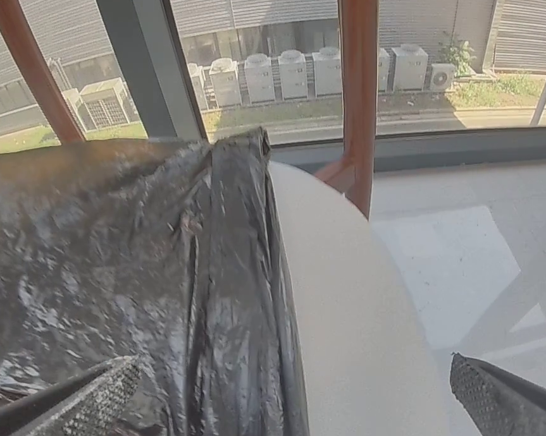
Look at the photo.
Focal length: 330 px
- How much farther from the camera is point <433, 225> than point <223, 24>?
- Close to 10.2 cm.
- How much farther from the camera is point <329, 42> than point <21, 55>?
- Close to 42.6 cm.
- How much farther from the camera is point <316, 134> than point <422, 269>?
- Close to 19.5 cm.
- So how far away from us is point <231, 69> in this picture?
- About 71.0 cm from the camera.
- what is distance between point <422, 269> and point <329, 42>
- I'd say 53.7 cm.
- How far apart are point <231, 69> and point <433, 225> in real space, point to point?
- Straight line: 59.7 cm.
